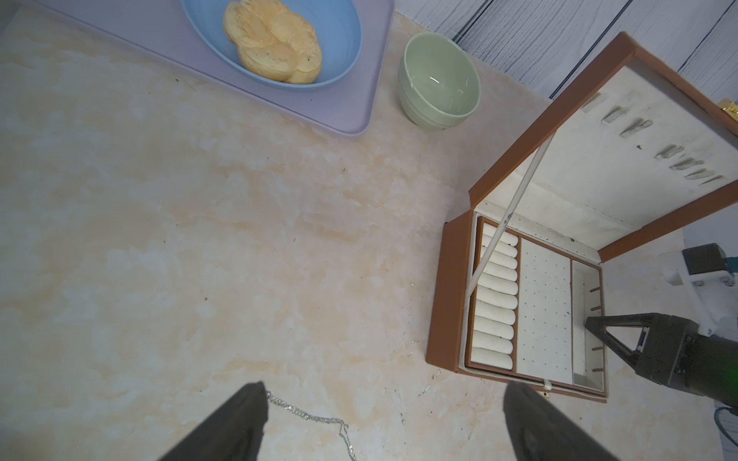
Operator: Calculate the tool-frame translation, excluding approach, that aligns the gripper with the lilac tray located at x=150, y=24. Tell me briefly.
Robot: The gripper should go 23.5 cm left and 15.6 cm up.
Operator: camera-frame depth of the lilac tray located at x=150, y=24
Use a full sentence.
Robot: Looking through the camera, the lilac tray located at x=150, y=24 is about 26.8 cm away.
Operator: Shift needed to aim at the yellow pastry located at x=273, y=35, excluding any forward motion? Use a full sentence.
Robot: To point right at the yellow pastry located at x=273, y=35, I need to shift 11.2 cm left and 14.9 cm up.
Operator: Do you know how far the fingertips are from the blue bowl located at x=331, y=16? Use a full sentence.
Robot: The blue bowl located at x=331, y=16 is located 41.8 cm from the end effector's fingertips.
